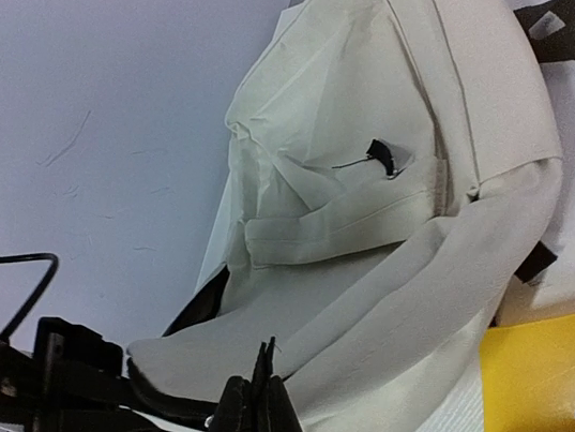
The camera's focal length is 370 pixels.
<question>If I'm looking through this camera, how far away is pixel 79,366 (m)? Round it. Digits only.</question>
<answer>0.17</answer>
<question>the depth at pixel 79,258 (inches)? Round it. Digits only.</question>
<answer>22</answer>
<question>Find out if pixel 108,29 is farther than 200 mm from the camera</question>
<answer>Yes</answer>
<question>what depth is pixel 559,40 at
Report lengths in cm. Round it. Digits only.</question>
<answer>18</answer>
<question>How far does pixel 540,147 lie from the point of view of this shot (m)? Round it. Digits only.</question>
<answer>0.16</answer>
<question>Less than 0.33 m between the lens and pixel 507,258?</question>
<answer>Yes</answer>
